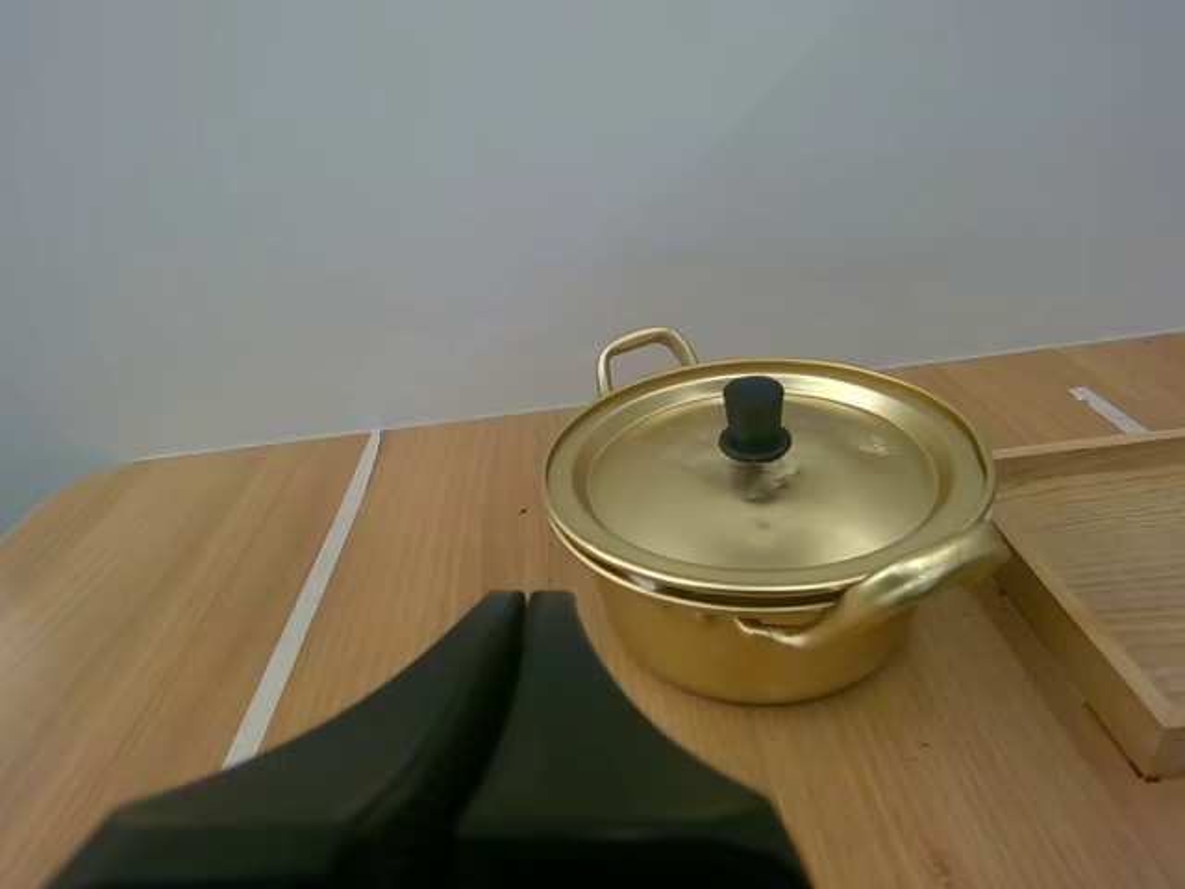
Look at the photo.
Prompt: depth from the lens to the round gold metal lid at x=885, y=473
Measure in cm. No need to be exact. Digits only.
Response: 27

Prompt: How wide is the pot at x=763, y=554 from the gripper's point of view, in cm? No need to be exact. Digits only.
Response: 16

